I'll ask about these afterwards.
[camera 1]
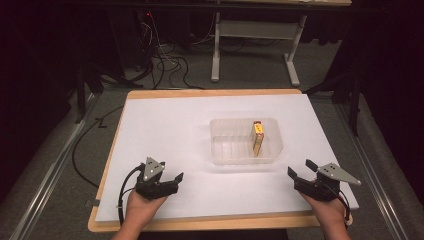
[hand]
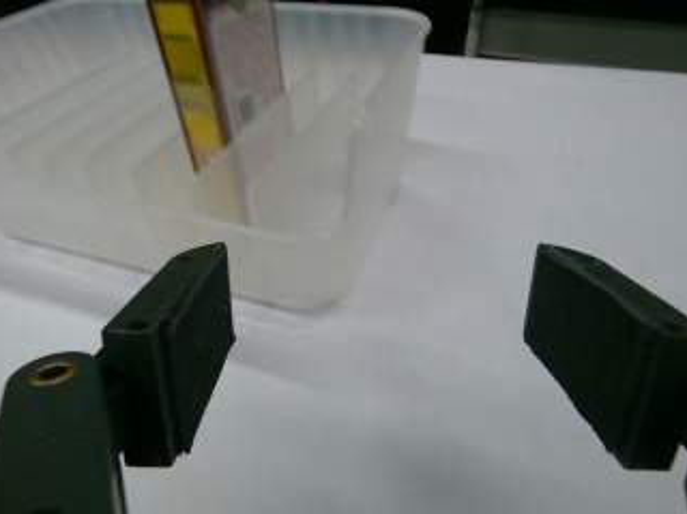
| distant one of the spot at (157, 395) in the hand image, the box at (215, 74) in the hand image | the box at (215, 74) in the hand image |
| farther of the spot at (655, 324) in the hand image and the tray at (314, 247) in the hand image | the tray at (314, 247) in the hand image |
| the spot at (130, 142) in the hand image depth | 22 cm |
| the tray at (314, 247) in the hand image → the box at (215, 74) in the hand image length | 8 cm |
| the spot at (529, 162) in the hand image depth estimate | 30 cm |
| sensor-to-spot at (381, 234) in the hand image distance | 25 cm |
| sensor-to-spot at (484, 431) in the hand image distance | 17 cm |
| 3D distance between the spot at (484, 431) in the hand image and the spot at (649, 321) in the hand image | 11 cm |
